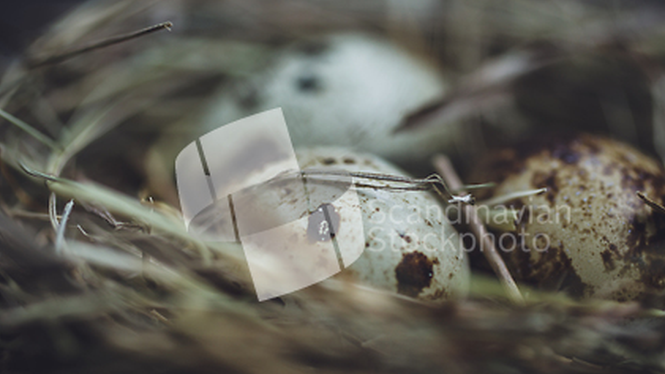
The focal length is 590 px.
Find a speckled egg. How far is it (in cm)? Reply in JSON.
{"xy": [345, 97], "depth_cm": 8.0}
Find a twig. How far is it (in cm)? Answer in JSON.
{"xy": [479, 229], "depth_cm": 6.4}
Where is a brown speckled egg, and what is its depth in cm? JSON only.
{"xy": [589, 218], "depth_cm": 6.4}
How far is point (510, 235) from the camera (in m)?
0.066
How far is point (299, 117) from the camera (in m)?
0.079
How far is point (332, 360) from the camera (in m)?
0.052
